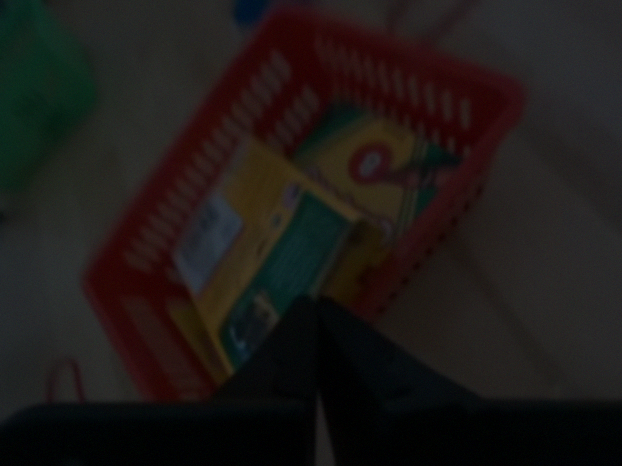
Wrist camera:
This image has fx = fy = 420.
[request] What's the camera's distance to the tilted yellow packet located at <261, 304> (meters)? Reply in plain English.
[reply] I'd estimate 0.145 m.
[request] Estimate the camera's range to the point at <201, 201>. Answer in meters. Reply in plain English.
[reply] Maybe 0.193 m.
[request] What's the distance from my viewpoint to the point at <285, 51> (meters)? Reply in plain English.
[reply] Around 0.188 m.
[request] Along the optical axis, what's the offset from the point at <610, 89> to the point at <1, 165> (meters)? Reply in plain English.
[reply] 0.154 m farther.
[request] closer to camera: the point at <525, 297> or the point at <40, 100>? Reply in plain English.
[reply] I'd say the point at <525, 297>.
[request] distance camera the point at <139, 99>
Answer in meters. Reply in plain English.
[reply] It's 0.302 m away.
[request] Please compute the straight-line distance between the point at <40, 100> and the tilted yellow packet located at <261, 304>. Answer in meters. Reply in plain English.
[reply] It comes to 0.271 m.
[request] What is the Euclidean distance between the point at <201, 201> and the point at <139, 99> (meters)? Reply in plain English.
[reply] Roughly 0.158 m.
